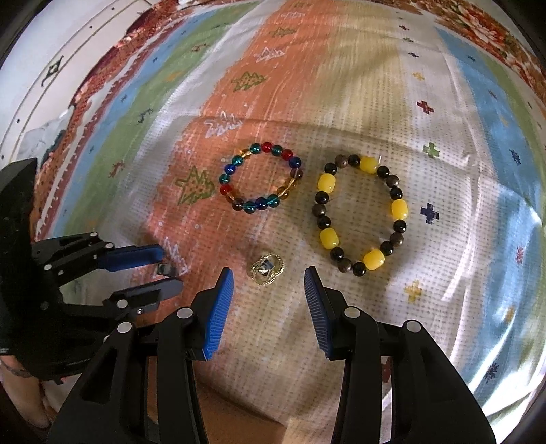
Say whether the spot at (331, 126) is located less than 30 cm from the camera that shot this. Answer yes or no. Yes
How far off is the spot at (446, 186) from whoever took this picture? Looks like 12.3 cm.
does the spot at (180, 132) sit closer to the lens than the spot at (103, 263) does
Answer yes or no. No
